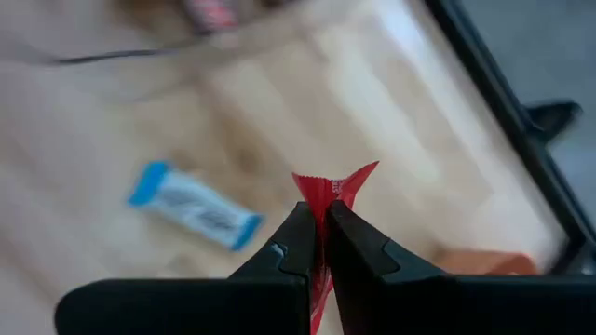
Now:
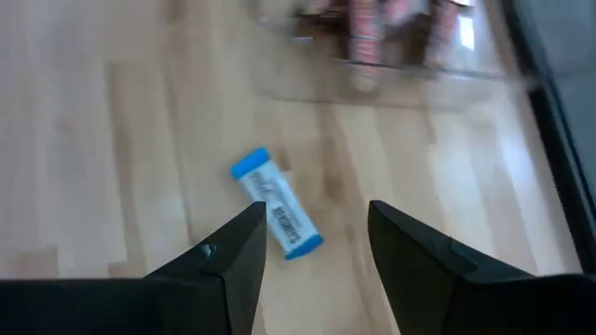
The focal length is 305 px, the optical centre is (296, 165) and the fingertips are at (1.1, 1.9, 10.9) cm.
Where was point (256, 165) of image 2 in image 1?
[158, 182]
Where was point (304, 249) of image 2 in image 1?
[245, 235]
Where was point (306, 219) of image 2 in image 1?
[234, 206]
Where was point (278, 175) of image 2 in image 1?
[187, 180]
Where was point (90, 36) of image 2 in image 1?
out of view
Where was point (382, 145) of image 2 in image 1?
[277, 94]
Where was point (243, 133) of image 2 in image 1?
[125, 155]
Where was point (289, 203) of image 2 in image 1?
[211, 201]
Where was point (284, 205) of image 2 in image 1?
[206, 206]
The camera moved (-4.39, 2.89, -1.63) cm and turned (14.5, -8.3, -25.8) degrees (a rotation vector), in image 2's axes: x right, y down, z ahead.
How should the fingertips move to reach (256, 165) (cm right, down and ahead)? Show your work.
Match in image 1: (158, 182)
Lens distortion: small
Without the rotation = (158, 182) rotated by (-14.5, 8.3, 25.8) degrees = (194, 205)
Parallax in x = 194 - 256 = -62 px
Pixels from centre = 194 - 296 = -102 px
Depth = (focal length * move right - pixels from centre * move ahead) / parallax = (305 * (-4.39) - (-102) * (-1.63)) / (-62) = (-1338.95 - 166.26) / (-62) = -1505.21 / (-62) = 24.3 cm
Right of the camera = (x - centre x) * depth / focal length = (256 - 296) * 24.3 / 305 = -3.2 cm
Down from the camera = (y - centre y) * depth / focal length = (165 - 165) * 24.3 / 305 = 0.0 cm
Offset = (right, down, depth) - fingertips = (-3.2, 0.0, 24.3) - (1.1, 1.9, 10.9) = (-4.3, -1.9, 13.4) cm
If I closed now, would that point be between the fingertips? no
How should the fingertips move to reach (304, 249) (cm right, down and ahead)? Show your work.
Match in image 1: (245, 235)
Lens distortion: small
Without the rotation = (245, 235) rotated by (-14.5, 8.3, 25.8) degrees = (241, 296)
Parallax in x = 241 - 304 = -63 px
Pixels from centre = 241 - 296 = -55 px
Depth = (focal length * move right - pixels from centre * move ahead) / parallax = (305 * (-4.39) - (-55) * (-1.63)) / (-63) = (-1338.95 - 89.65) / (-63) = -1428.6 / (-63) = 22.7 cm
Right of the camera = (x - centre x) * depth / focal length = (304 - 296) * 22.7 / 305 = 0.6 cm
Down from the camera = (y - centre y) * depth / focal length = (249 - 165) * 22.7 / 305 = 6.3 cm
Offset = (right, down, depth) - fingertips = (0.6, 6.3, 22.7) - (1.1, 1.9, 10.9) = (-0.5, 4.4, 11.8) cm
If I closed now, would that point be between the fingertips? no
